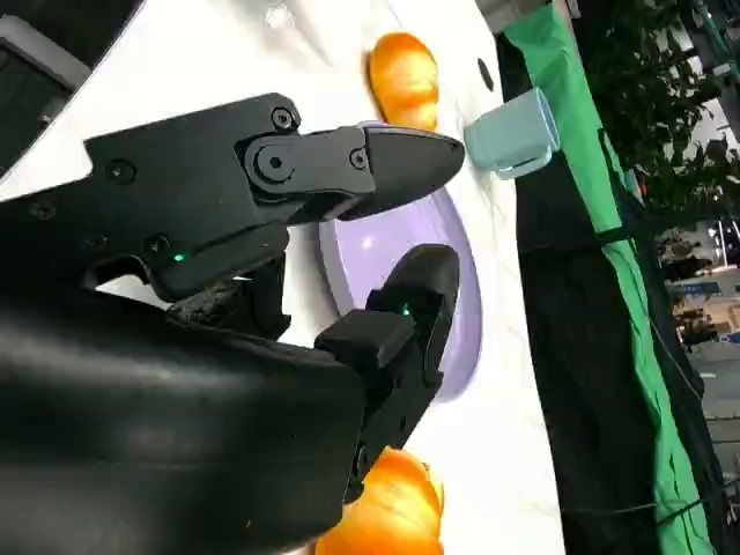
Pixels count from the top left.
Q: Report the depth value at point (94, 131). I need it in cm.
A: Roughly 16.5 centimeters
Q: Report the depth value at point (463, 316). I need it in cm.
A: Roughly 36.5 centimeters
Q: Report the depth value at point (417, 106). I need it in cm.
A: Roughly 35.7 centimeters
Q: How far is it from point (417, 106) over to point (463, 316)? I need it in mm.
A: Roughly 170 millimeters
